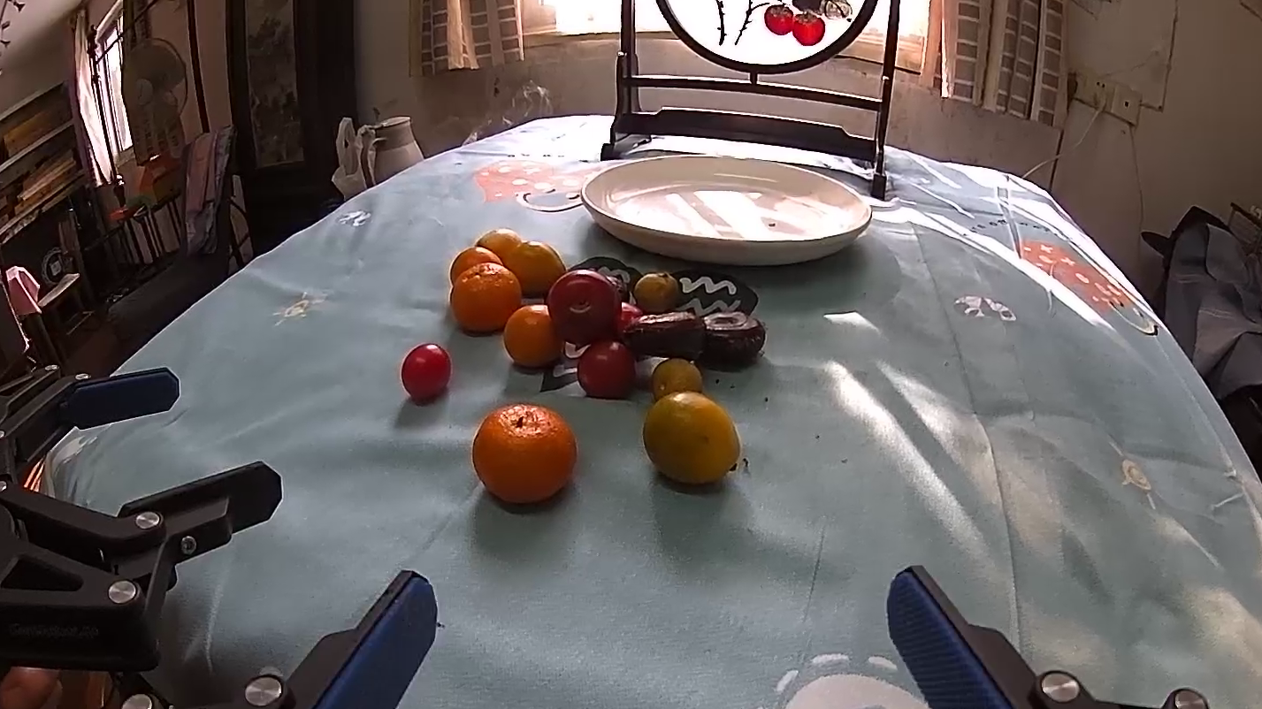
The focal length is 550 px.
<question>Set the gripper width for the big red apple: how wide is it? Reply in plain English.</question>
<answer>For the big red apple, the width is 37 mm.</answer>
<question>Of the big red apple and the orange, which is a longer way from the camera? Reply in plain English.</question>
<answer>Of the big red apple and the orange, the one with the larger depth is the big red apple.</answer>
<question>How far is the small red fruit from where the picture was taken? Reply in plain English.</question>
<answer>Looking through the camera, the small red fruit is about 270 mm away.</answer>
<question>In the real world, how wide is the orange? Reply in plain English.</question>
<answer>The physical width of the orange comes out to 45 mm.</answer>
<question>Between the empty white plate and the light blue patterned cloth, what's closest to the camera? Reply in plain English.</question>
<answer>Of the two, the empty white plate and the light blue patterned cloth, the one nearest the camera is the light blue patterned cloth.</answer>
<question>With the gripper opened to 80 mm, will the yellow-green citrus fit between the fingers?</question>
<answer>Yep</answer>
